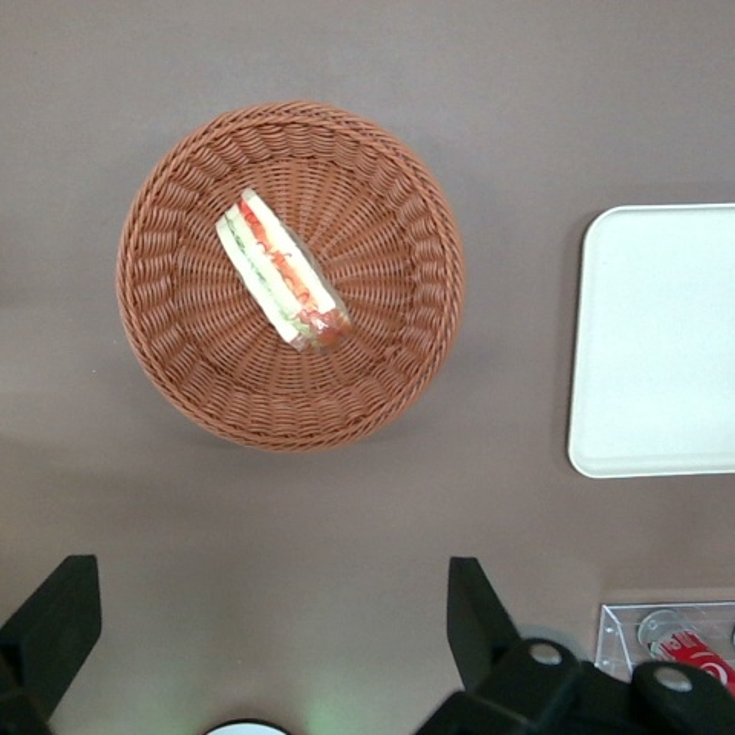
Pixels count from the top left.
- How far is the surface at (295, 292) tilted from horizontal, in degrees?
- about 45°
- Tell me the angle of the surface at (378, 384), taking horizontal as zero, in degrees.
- about 52°
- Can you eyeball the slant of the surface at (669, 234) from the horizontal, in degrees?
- about 0°
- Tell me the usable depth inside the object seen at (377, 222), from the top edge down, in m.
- about 0.04 metres
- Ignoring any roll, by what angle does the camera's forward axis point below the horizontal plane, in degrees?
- about 76°
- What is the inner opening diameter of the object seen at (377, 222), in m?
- about 0.27 metres
